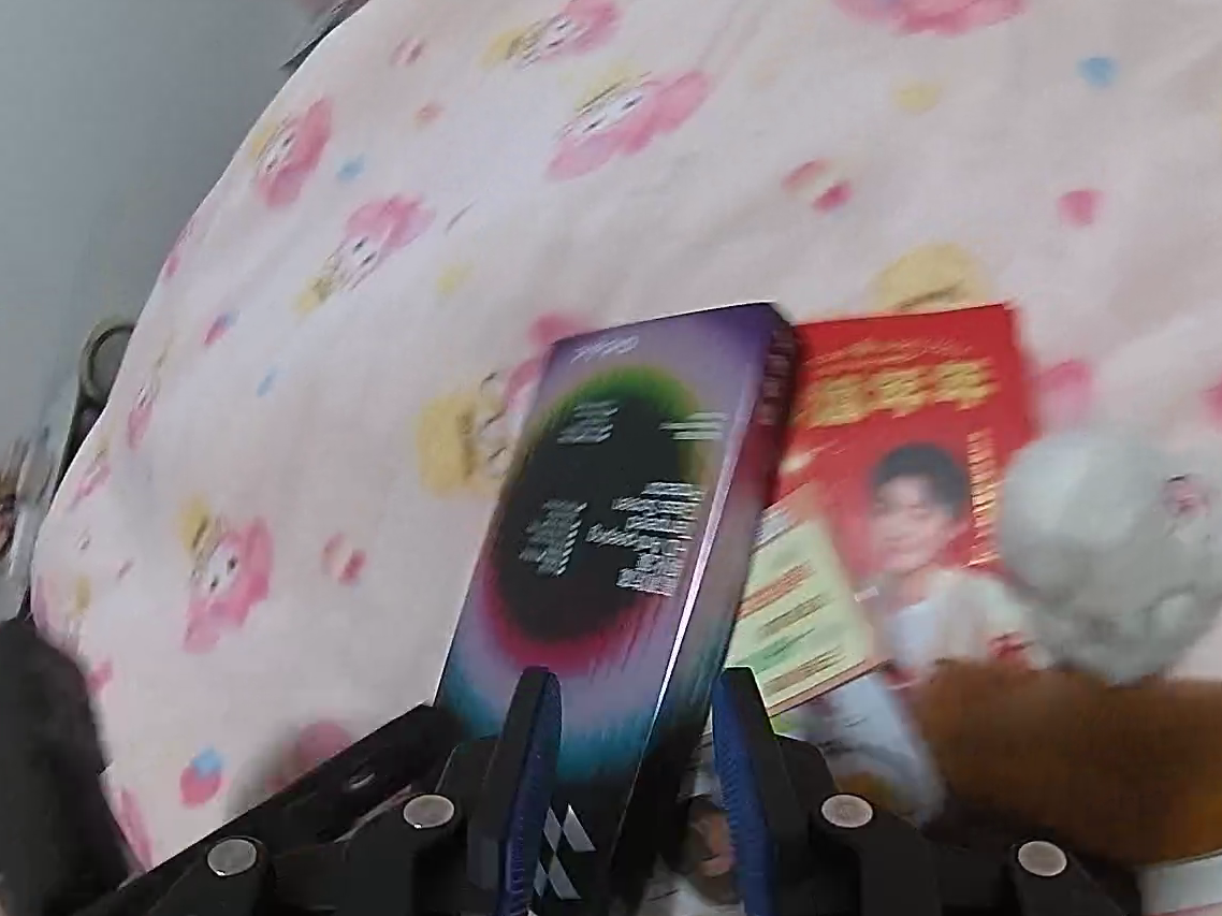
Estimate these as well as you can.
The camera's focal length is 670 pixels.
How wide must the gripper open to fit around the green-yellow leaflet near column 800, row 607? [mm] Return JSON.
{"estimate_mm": 31}
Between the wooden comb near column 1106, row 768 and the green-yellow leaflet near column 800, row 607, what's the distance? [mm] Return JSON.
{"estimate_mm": 91}
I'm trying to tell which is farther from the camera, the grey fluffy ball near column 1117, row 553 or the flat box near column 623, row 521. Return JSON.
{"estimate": "flat box"}
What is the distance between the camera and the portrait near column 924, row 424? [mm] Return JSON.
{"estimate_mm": 161}
